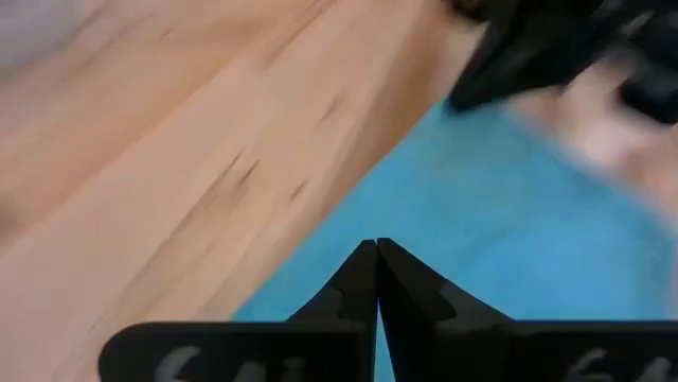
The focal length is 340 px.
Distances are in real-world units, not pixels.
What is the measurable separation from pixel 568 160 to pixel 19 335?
34.1cm

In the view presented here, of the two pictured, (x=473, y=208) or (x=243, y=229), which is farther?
(x=473, y=208)

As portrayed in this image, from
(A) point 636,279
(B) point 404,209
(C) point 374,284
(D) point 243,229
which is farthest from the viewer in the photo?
(A) point 636,279

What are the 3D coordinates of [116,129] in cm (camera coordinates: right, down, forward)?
(-11.2, -3.2, 16.9)

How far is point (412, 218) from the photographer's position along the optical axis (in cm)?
19.5

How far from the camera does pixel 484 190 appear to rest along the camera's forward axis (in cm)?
22.6

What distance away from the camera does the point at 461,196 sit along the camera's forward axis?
0.710 ft

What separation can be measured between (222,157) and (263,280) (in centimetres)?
7.0

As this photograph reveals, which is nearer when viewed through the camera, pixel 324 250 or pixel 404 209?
pixel 324 250

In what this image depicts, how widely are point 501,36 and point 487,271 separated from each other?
15.1cm

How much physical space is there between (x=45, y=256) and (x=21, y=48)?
112 millimetres

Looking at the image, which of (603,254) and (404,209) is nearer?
(404,209)

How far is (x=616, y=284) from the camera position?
213 mm

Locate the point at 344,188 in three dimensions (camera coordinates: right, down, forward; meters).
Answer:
(0.002, -0.004, 0.192)

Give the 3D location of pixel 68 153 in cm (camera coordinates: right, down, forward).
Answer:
(-12.4, -1.9, 15.4)

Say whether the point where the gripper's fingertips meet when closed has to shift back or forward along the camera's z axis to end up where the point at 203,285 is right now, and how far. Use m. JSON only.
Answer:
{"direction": "forward", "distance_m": 0.030}

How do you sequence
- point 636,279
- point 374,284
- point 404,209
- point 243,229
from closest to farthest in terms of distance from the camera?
point 374,284 < point 243,229 < point 404,209 < point 636,279

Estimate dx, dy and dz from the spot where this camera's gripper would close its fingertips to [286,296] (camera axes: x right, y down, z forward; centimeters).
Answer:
(-3.4, 2.5, 3.8)

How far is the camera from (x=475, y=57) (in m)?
0.230

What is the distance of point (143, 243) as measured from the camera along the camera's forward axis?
142 mm

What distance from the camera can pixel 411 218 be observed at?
195 millimetres

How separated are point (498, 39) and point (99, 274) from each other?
253mm

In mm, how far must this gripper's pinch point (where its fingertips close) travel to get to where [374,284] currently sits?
37

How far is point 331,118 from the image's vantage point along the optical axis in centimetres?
22.1

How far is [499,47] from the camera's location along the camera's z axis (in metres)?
0.224

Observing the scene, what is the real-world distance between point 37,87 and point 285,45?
0.488ft

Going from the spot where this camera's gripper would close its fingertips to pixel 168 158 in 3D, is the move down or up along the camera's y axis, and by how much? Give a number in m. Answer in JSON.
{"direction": "up", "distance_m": 0.037}
